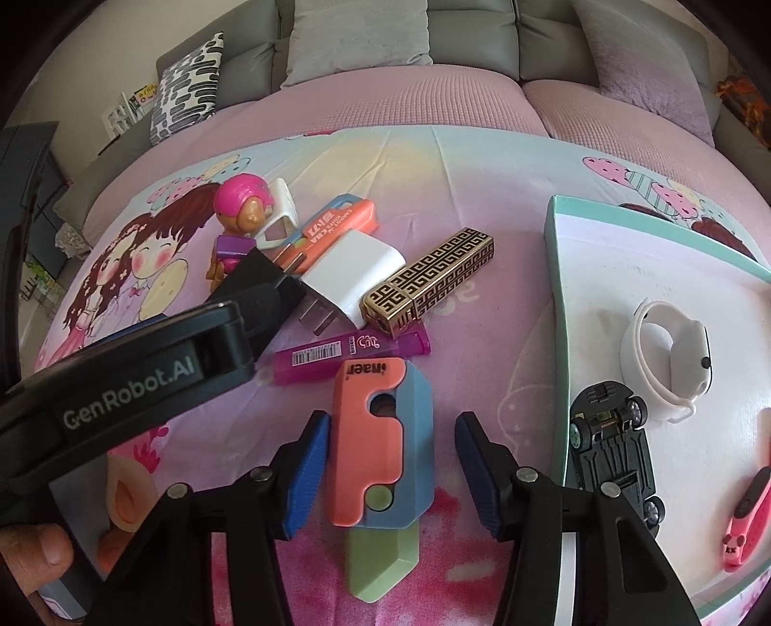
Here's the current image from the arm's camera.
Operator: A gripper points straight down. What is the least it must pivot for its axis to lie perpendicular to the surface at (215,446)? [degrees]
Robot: 0 degrees
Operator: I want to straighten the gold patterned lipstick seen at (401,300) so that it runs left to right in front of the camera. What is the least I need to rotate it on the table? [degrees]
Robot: 42 degrees
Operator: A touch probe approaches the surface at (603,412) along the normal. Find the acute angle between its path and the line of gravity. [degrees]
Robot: 1 degree
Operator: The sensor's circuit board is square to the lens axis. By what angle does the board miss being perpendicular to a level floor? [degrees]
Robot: 56 degrees
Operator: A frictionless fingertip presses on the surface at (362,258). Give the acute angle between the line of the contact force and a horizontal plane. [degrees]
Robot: 84 degrees
